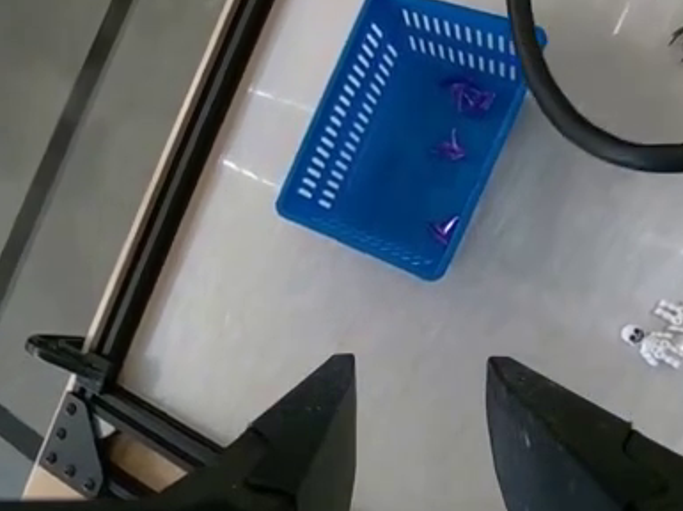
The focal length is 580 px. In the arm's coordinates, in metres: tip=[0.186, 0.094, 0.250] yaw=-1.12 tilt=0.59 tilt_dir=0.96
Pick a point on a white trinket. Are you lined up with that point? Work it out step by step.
White trinket: at (662, 355)
Spot straight below the gripper: (518, 375)
Error right in the picture ~ 0.081 m
Error up in the picture ~ 0.011 m
Picture right, in the arm's axes = (cos(yaw), sin(yaw)) = (cos(-1.12), sin(-1.12)) = (0.436, -0.900)
Picture up, in the arm's axes = (-sin(yaw), cos(yaw)) = (0.900, 0.436)
Move = error right * picture right + error up * picture up = 0.081 * (0.436, -0.900) + 0.011 * (0.900, 0.436) = (0.045, -0.068) m
Goal = tip + move = (0.186, 0.094) + (0.045, -0.068) = (0.231, 0.026) m
Length of the move = sqrt(0.045**2 + (-0.068)**2) = 0.082 m
Lined up (within 0.02 m)? 0.082 >= 0.02, so no
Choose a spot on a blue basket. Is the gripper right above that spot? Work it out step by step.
Blue basket: at (408, 125)
Spot straight below the gripper: (518, 375)
Error right in the picture ~ -0.064 m
Error up in the picture ~ 0.166 m
Picture right, in the arm's axes = (cos(yaw), sin(yaw)) = (cos(-1.12), sin(-1.12)) = (0.436, -0.900)
Picture up, in the arm's axes = (-sin(yaw), cos(yaw)) = (0.900, 0.436)
Move = error right * picture right + error up * picture up = -0.064 * (0.436, -0.900) + 0.166 * (0.900, 0.436) = (0.121, 0.130) m
Goal = tip + move = (0.186, 0.094) + (0.121, 0.130) = (0.307, 0.224) m
Length of the move = sqrt(0.121**2 + 0.130**2) = 0.178 m
Lined up (within 0.02 m)? 0.178 >= 0.02, so no
